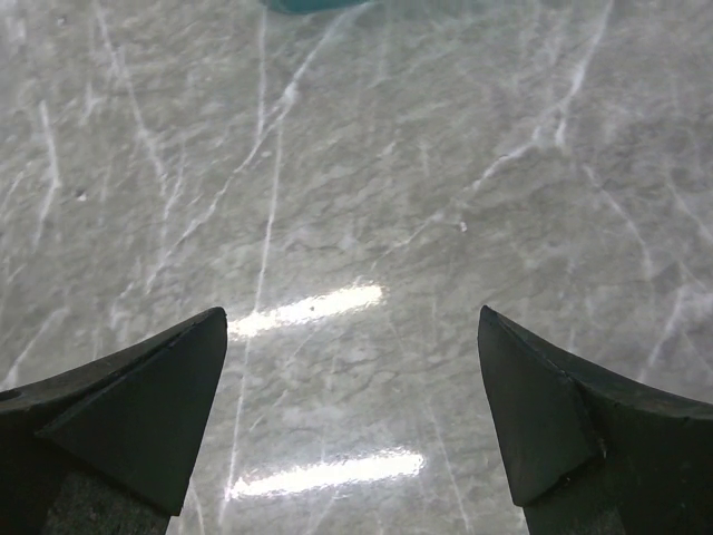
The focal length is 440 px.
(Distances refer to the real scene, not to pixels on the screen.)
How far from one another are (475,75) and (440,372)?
219 mm

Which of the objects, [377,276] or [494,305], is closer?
[494,305]

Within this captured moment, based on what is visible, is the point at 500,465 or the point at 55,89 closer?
the point at 500,465

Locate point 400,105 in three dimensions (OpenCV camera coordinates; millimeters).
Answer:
(27, -124, 338)

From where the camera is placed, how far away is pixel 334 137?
351 millimetres

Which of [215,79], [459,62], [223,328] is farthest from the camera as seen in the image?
[215,79]

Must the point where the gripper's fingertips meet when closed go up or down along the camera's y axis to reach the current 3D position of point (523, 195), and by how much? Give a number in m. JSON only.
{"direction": "up", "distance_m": 0.067}

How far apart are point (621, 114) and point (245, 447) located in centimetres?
36.5

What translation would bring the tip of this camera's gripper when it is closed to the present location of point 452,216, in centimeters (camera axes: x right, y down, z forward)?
(6.9, -5.3, 16.7)

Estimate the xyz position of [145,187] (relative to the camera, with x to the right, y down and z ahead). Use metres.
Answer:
(-0.202, -0.071, 0.401)

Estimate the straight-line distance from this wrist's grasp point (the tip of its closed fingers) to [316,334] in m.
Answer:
0.19

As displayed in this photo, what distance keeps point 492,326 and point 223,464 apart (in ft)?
0.98

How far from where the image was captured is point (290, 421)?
0.33 metres

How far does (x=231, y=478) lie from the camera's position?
0.34 metres

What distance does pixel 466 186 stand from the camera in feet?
1.04

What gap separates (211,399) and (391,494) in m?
0.22

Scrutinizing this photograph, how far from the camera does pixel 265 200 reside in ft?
1.19

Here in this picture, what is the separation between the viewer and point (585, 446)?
75 mm

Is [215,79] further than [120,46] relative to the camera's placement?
No

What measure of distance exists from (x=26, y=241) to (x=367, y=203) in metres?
0.36

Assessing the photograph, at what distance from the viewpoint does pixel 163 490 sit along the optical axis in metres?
0.10

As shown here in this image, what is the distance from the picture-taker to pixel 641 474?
2.39 inches

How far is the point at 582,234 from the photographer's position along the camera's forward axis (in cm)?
29.0

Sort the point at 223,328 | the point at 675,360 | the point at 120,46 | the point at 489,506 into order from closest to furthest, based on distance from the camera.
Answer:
the point at 223,328, the point at 675,360, the point at 489,506, the point at 120,46

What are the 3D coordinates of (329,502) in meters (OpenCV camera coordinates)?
(-0.026, 0.173, 0.318)

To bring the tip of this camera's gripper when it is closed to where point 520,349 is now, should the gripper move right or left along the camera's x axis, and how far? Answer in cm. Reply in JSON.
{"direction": "right", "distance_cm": 4.3}

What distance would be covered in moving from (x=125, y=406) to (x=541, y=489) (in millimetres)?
89
